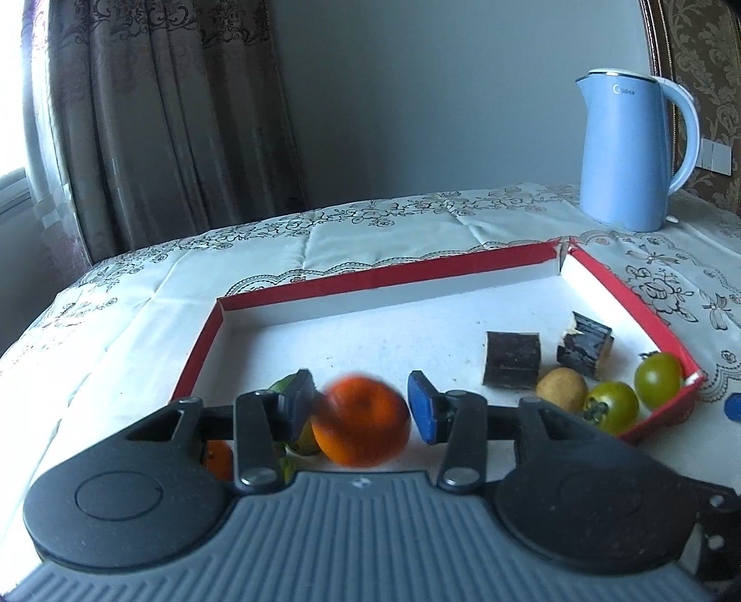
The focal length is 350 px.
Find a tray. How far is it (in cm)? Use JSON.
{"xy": [394, 320], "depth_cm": 26.9}
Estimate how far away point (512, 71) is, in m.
0.85
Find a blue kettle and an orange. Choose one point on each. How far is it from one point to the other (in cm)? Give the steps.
Blue kettle: at (629, 182), depth ≈ 35.1 cm
Orange: at (361, 423), depth ≈ 12.9 cm
Gap across the image ≈ 42.0 cm
Depth gap = 35.1 - 12.9 = 22.2 cm
Total distance = sqrt(gap across the image^2 + depth gap^2) = sqrt(42.0^2 + 22.2^2) = 47.5 cm
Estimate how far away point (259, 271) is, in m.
0.39
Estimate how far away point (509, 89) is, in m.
0.89
